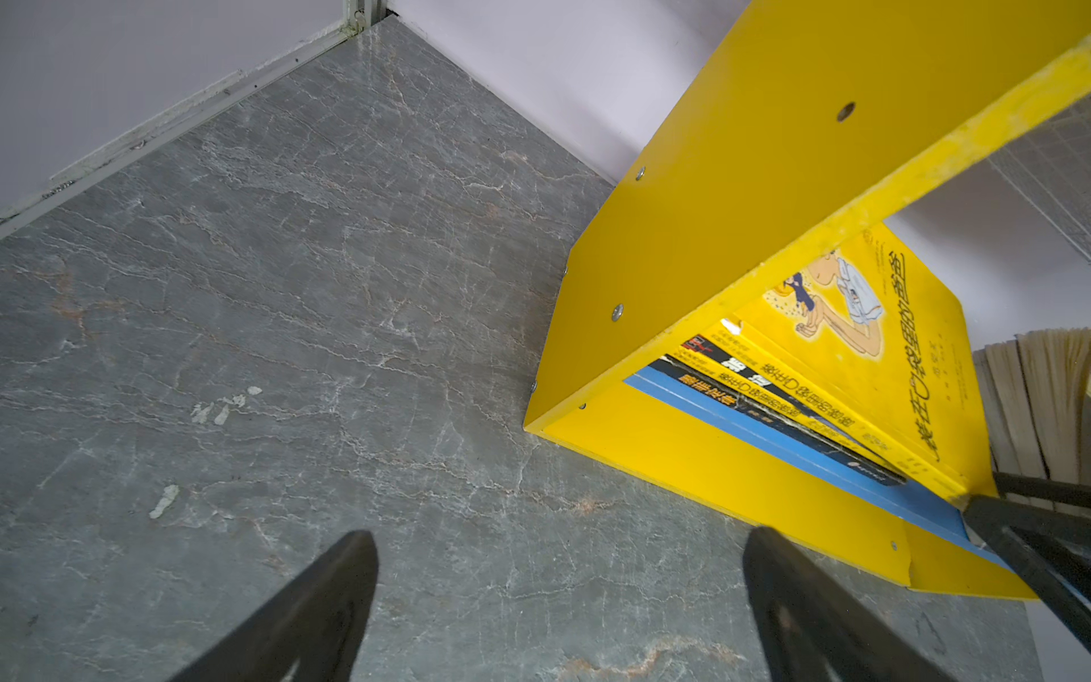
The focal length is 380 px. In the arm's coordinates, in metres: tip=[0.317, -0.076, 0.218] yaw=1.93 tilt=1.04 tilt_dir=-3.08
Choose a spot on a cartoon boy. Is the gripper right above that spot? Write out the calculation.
Cartoon boy: pixel (831, 271)
Where the gripper would land: (413, 557)
Gap right in the image ~ 0.171 m
Gap up in the image ~ 0.131 m
Image right, in the arm's axes = (cos(yaw), sin(yaw)) = (cos(1.93), sin(1.93)) = (-0.352, 0.936)
Image up, in the arm's axes = (-sin(yaw), cos(yaw)) = (-0.936, -0.352)
Move = gap right * image right + gap up * image up = 0.171 * (-0.352, 0.936) + 0.131 * (-0.936, -0.352) = (-0.183, 0.114) m
Target = tip + move = (0.317, -0.076) + (-0.183, 0.114) = (0.134, 0.038) m
Length of the move = sqrt((-0.183)**2 + 0.114**2) = 0.216 m
Lined up (within 0.02 m)? 0.216 >= 0.02, so no
